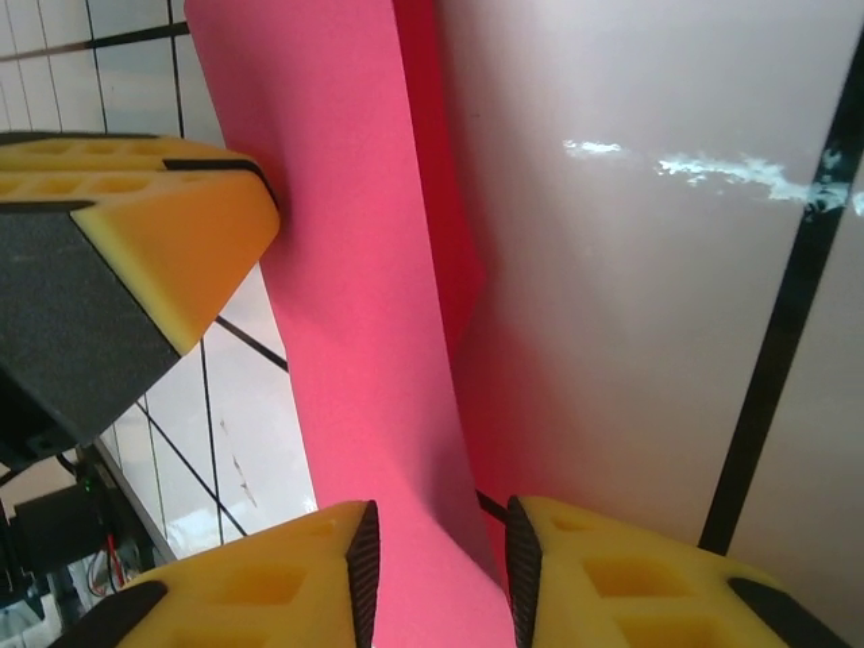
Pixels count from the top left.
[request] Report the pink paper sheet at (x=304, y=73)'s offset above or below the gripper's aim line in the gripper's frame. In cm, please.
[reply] Go 7.1 cm up.
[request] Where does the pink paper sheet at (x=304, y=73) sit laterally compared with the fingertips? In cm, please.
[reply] Probably 3.0 cm left.
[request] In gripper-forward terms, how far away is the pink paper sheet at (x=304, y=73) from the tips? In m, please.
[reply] 0.059 m from the fingertips.
